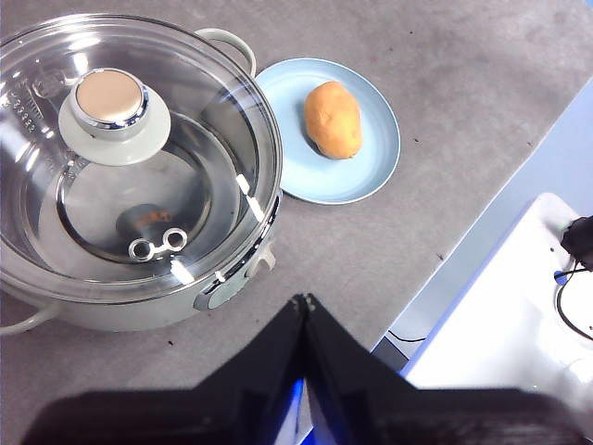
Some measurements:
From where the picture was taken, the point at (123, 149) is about 28.1 cm away.
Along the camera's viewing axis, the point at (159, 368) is 39.7 cm out.
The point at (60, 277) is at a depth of 28.2 cm.
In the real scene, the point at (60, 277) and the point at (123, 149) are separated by 9.5 cm, point to point.
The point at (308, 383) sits 11.4 cm from the camera.
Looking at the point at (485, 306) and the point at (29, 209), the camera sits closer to the point at (29, 209).
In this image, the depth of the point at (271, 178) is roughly 34.7 cm.
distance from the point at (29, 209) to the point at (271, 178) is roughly 20.7 cm
